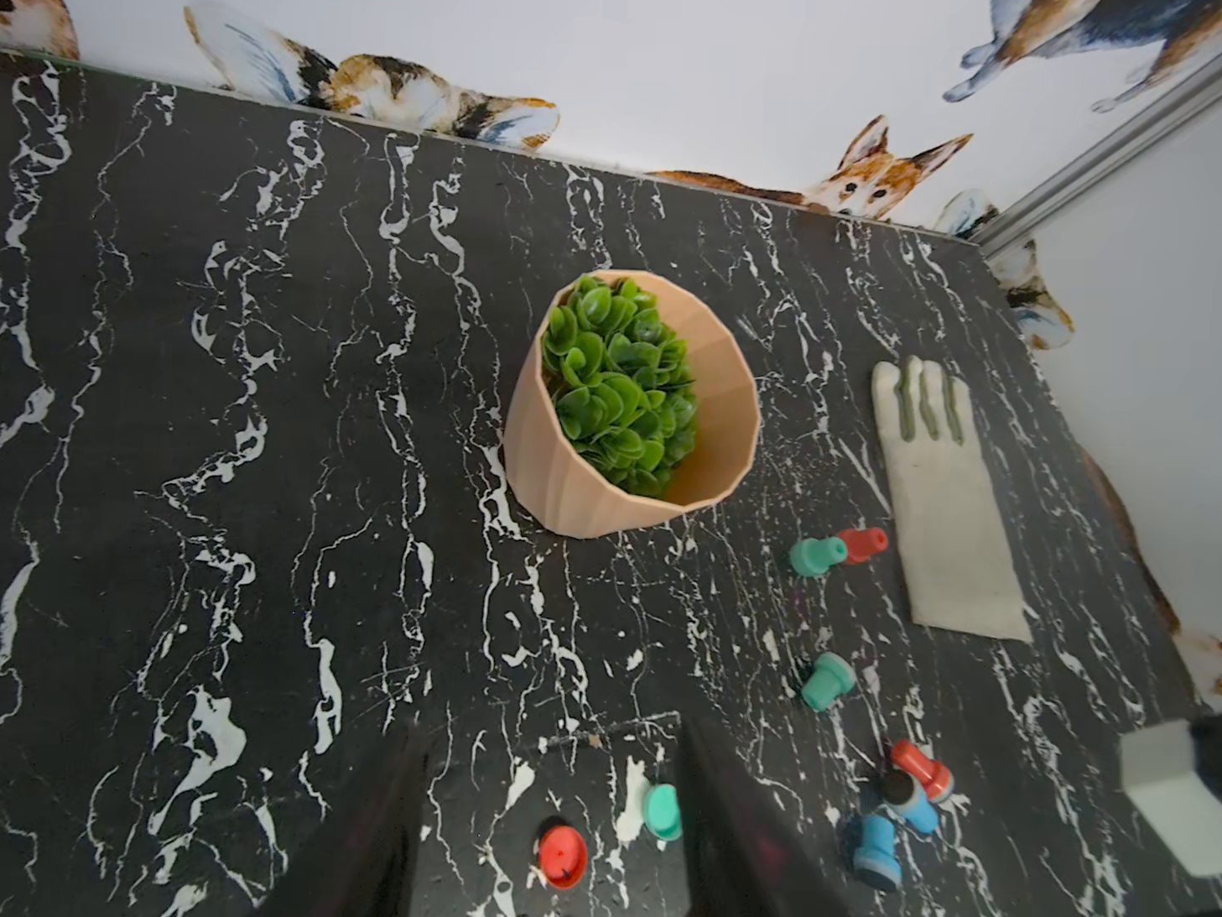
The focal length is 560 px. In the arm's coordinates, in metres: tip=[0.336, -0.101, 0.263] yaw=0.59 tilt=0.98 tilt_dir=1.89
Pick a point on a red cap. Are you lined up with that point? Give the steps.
Red cap: at (560, 845)
Where the gripper would land if it went straight down: (390, 738)
Gap right in the picture ≈ 0.096 m
Gap up in the picture ≈ -0.050 m
Picture right, in the arm's axes = (cos(yaw), sin(yaw)) = (cos(0.59), sin(0.59)) = (0.831, 0.556)
Picture up, in the arm's axes = (-sin(yaw), cos(yaw)) = (-0.556, 0.831)
Move = gap right × picture right + gap up × picture up = 0.096 × (0.831, 0.556) + (-0.050) × (-0.556, 0.831) = (0.108, 0.012) m
Target = tip + move = (0.336, -0.101) + (0.108, 0.012) = (0.444, -0.089) m
Length of the move = √(0.108² + 0.012²) = 0.109 m
Lined up (within 0.02 m)? 0.109 ≥ 0.02, so no
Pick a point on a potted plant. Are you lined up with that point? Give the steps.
Potted plant: at (633, 411)
Where the gripper would land if it went straight down: (390, 738)
Gap right in the picture ≈ 0.088 m
Gap up in the picture ≈ 0.136 m
Picture right, in the arm's axes = (cos(yaw), sin(yaw)) = (cos(0.59), sin(0.59)) = (0.831, 0.556)
Picture up, in the arm's axes = (-sin(yaw), cos(yaw)) = (-0.556, 0.831)
Move = gap right × picture right + gap up × picture up = 0.088 × (0.831, 0.556) + 0.136 × (-0.556, 0.831) = (-0.002, 0.162) m
Target = tip + move = (0.336, -0.101) + (-0.002, 0.162) = (0.334, 0.061) m
Length of the move = √((-0.002)² + 0.162²) = 0.162 m
Lined up (within 0.02 m)? 0.162 ≥ 0.02, so no
